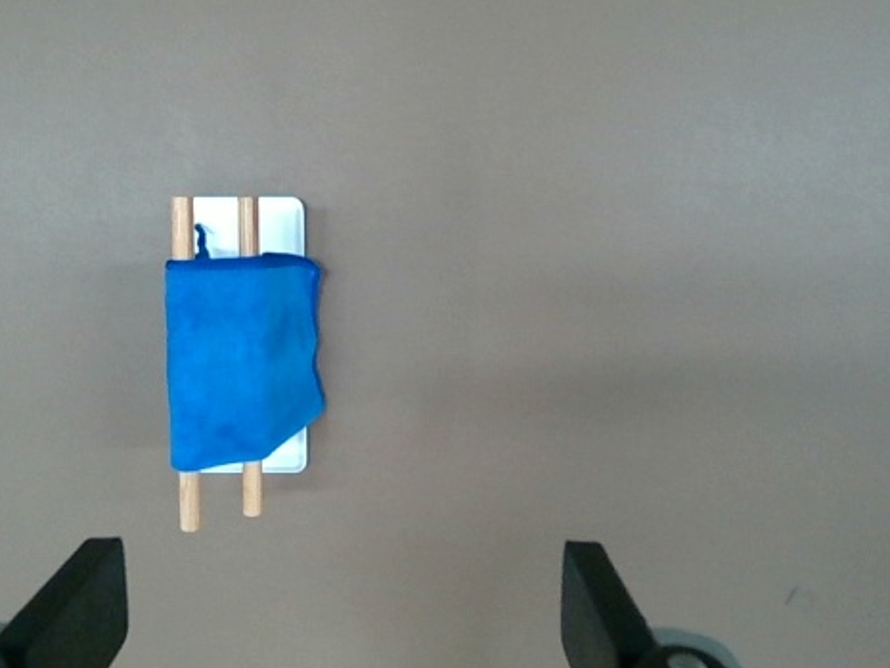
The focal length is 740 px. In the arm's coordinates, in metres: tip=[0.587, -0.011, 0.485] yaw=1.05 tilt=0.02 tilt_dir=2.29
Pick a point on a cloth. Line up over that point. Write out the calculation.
Cloth: at (245, 389)
Spot straight below the gripper: (376, 341)
Error right in the picture ≈ -0.093 m
Error up in the picture ≈ -0.021 m
Picture right, in the arm's axes = (cos(yaw), sin(yaw)) = (cos(1.05), sin(1.05)) = (0.498, 0.867)
Picture up, in the arm's axes = (-sin(yaw), cos(yaw)) = (-0.867, 0.498)
Move = error right × picture right + error up × picture up = -0.093 × (0.498, 0.867) + (-0.021) × (-0.867, 0.498) = (-0.028, -0.091) m
Target = tip + move = (0.587, -0.011) + (-0.028, -0.091) = (0.559, -0.102) m
Distance to move = √((-0.028)² + (-0.091)²) = 0.095 m
Lined up already (within 0.02 m)? 0.095 ≥ 0.02, so no
